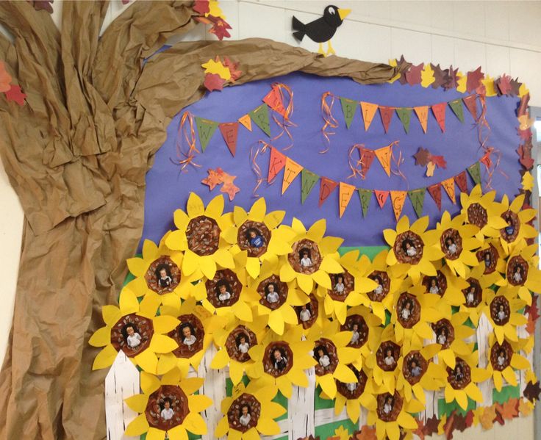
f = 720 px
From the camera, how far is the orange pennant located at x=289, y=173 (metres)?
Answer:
2.23m
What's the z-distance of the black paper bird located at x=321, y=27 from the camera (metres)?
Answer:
2.29m
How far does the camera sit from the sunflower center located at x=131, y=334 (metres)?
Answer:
2.05m
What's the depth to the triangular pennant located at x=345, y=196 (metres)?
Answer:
2.30m
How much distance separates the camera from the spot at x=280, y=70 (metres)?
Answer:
2.19m
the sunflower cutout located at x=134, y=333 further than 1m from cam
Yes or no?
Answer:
yes
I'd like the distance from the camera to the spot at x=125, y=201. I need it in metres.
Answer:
2.03m
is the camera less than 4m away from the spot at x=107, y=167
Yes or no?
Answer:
yes
